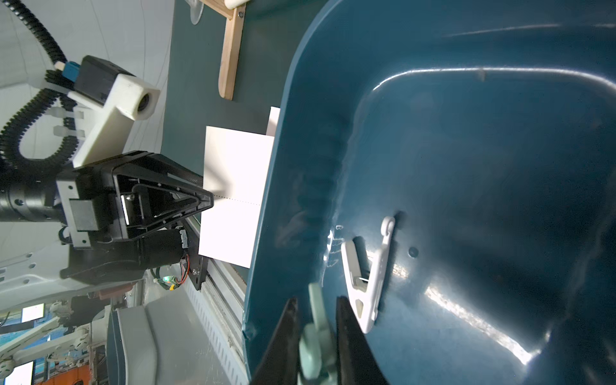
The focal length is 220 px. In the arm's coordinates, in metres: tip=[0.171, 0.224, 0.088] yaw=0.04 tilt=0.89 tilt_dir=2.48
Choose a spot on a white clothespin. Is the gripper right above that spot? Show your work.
White clothespin: pixel (364, 292)
Going straight down, the gripper lands at: (318, 310)
Offset right in the picture ≈ -0.016 m (measured parallel to the ground, though from here the point appears right of the landing spot)
Offset up in the picture ≈ -0.013 m (measured parallel to the ground, though from here the point appears above the landing spot)
Picture right, in the arm's axes = (cos(yaw), sin(yaw)) = (cos(0.04), sin(0.04)) = (0.999, 0.040)
Picture up, in the arm's axes = (-sin(yaw), cos(yaw)) = (-0.040, 0.999)
Move = offset right × picture right + offset up × picture up = -0.016 × (0.999, 0.040) + (-0.013) × (-0.040, 0.999) = (-0.015, -0.014) m
Target = tip + move = (0.171, 0.224) + (-0.015, -0.014) = (0.156, 0.210) m
Length of the move = √((-0.015)² + (-0.014)²) = 0.021 m
Lined up (within 0.02 m)? 0.021 ≥ 0.02, so no
